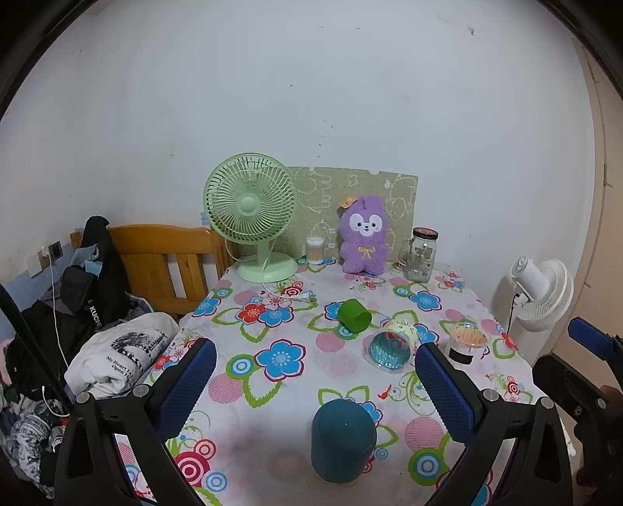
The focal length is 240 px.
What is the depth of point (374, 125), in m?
0.58
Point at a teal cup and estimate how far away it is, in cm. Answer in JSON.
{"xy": [343, 440], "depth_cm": 15.6}
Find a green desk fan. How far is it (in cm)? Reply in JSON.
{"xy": [251, 218], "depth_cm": 50.4}
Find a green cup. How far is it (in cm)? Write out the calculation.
Location: (354, 315)
Opposite edges: (340, 304), (366, 328)
Span in the image = √((366 - 340)² + (328 - 304)²) = 35 px
Real span ≈ 6.7 cm
Depth = focal length × real span / span in the image = 240 × 6.7 / 35 = 45.9 cm
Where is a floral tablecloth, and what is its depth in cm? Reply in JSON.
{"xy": [273, 389], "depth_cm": 32.0}
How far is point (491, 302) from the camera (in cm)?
79.5
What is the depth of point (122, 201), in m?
0.69
